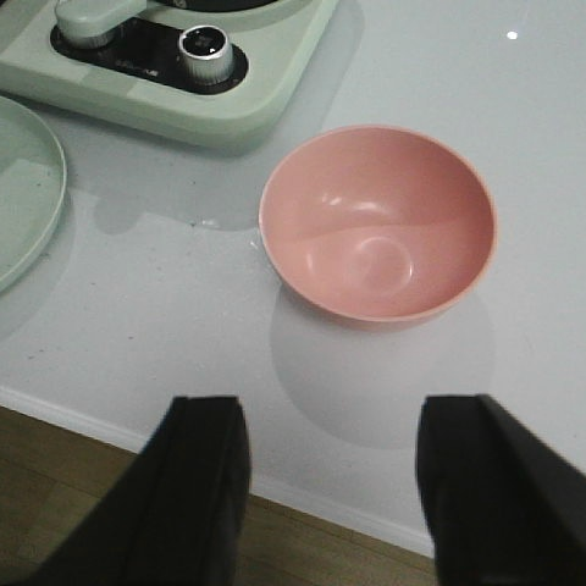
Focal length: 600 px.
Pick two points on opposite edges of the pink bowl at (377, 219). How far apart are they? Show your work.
True span ~ 13.6 cm
Edge pixels: (260, 224), (495, 224)
Span in pixels = 495 - 260 = 235 px
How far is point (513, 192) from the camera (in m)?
0.425
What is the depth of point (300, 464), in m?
0.329
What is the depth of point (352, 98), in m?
0.466
